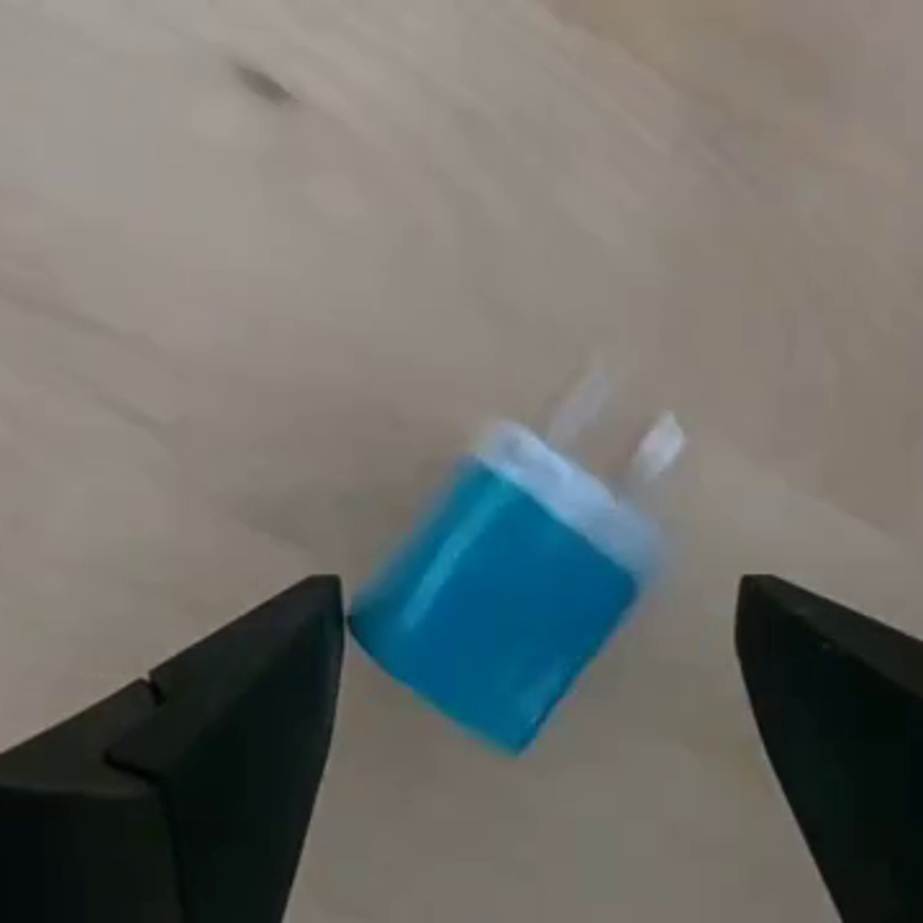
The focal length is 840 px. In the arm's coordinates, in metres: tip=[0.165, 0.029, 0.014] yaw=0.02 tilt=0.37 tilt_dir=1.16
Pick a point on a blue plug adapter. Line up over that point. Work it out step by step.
Blue plug adapter: at (501, 598)
Going straight down, the gripper lands at: (538, 604)
Gap right in the image ≈ -0.005 m
Gap up in the image ≈ 0.001 m
Image right, in the arm's axes = (cos(yaw), sin(yaw)) = (cos(0.02), sin(0.02)) = (1.000, 0.020)
Image up, in the arm's axes = (-sin(yaw), cos(yaw)) = (-0.020, 1.000)
Move = gap right × image right + gap up × image up = -0.005 × (1.000, 0.020) + 0.001 × (-0.020, 1.000) = (-0.005, 0.001) m
Target = tip + move = (0.165, 0.029) + (-0.005, 0.001) = (0.160, 0.030) m
Distance to move = √((-0.005)² + 0.001²) = 0.005 m
Already lined up (within 0.02 m)? 0.005 < 0.02, so yes
